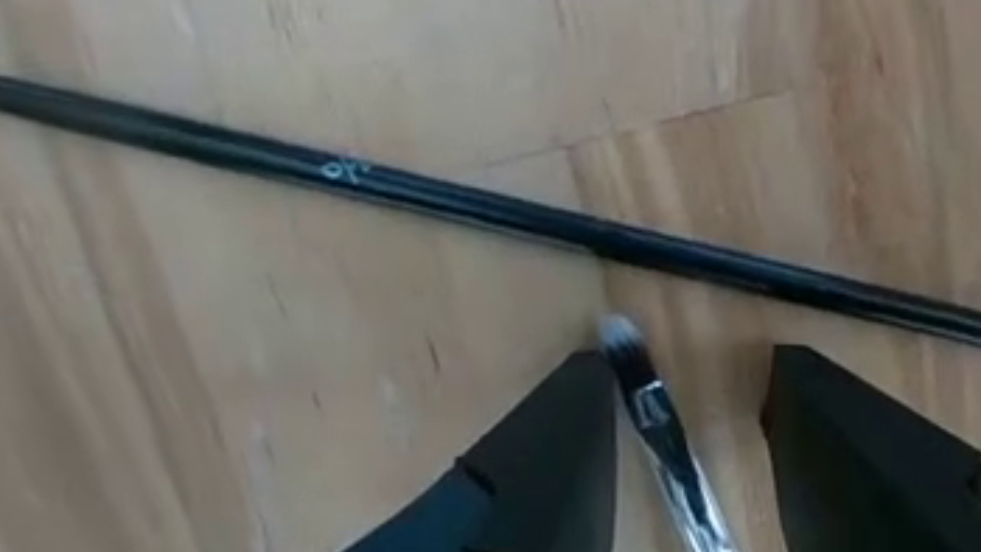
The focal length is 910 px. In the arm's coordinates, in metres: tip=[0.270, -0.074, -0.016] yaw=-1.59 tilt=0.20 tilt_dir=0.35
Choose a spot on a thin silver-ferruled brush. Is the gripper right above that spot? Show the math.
Thin silver-ferruled brush: pixel (682, 488)
Going straight down, the gripper lands at: (704, 376)
Offset right in the picture ≈ -0.003 m
Offset up in the picture ≈ -0.014 m
Picture right, in the arm's axes = (cos(yaw), sin(yaw)) = (cos(-1.59), sin(-1.59)) = (-0.019, -1.000)
Picture up, in the arm's axes = (-sin(yaw), cos(yaw)) = (1.000, -0.019)
Move = offset right * picture right + offset up * picture up = -0.003 * (-0.019, -1.000) + (-0.014) * (1.000, -0.019) = (-0.014, 0.003) m
Goal = tip + move = (0.270, -0.074) + (-0.014, 0.003) = (0.256, -0.071) m
Distance to move = sqrt((-0.014)^2 + 0.003^2) = 0.014 m
Lined up (within 0.02 m)? 0.014 < 0.02, so yes
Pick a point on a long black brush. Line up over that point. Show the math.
Long black brush: pixel (455, 205)
Going straight down, the gripper lands at: (704, 376)
Offset right in the picture ≈ -0.029 m
Offset up in the picture ≈ 0.020 m
Picture right, in the arm's axes = (cos(yaw), sin(yaw)) = (cos(-1.59), sin(-1.59)) = (-0.019, -1.000)
Picture up, in the arm's axes = (-sin(yaw), cos(yaw)) = (1.000, -0.019)
Move = offset right * picture right + offset up * picture up = -0.029 * (-0.019, -1.000) + 0.020 * (1.000, -0.019) = (0.021, 0.029) m
Goal = tip + move = (0.270, -0.074) + (0.021, 0.029) = (0.291, -0.045) m
Distance to move = sqrt(0.021^2 + 0.029^2) = 0.036 m
Lined up already (within 0.02 m)? 0.036 >= 0.02, so no
